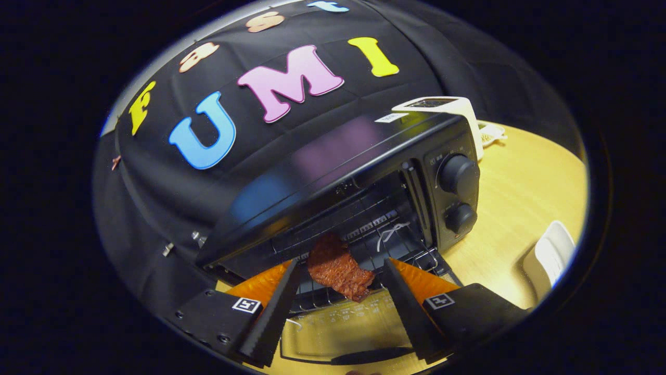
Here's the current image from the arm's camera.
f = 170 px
How far from the camera would you say the white appliance at pixel (450, 107) is? I need it in cm. Number only. -> 21.0
How far would I have to move to get from the black toaster oven at pixel (333, 166) to the white appliance at pixel (450, 107) in a straight line? I need it in cm. Number only. -> 26.4
Are the camera and the spot at (324, 207) separated by more than 5.4 cm? -> Yep
how far behind the spot at (410, 310), depth-wise, is the spot at (430, 94)? I need it in cm. Number only. -> 54.5
